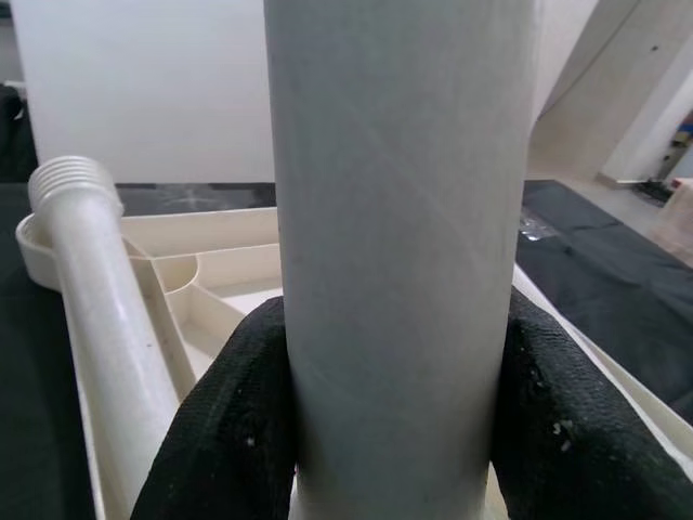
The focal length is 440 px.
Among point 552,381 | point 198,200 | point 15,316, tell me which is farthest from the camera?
point 198,200

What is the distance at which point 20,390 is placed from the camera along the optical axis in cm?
24.6

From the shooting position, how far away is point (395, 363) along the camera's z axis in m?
0.061

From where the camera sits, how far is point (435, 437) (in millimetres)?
66

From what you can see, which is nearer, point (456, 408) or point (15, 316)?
point (456, 408)

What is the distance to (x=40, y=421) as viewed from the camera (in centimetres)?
23.5

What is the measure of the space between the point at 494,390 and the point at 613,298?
541 millimetres

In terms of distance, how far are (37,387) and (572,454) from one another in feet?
0.945

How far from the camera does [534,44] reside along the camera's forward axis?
0.193ft

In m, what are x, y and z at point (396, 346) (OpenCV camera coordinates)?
(0.007, 0.013, 0.060)

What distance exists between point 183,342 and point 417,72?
0.244 metres

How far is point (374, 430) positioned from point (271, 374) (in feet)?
0.058

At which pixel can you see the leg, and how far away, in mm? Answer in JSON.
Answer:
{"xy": [402, 248], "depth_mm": 57}

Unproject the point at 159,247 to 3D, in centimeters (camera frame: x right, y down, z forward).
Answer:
(-14.3, -0.6, 33.6)

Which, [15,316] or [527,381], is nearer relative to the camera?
[527,381]

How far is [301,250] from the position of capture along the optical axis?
0.207ft

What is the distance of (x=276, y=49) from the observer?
6.1cm

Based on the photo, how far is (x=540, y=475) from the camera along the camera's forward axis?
61 millimetres
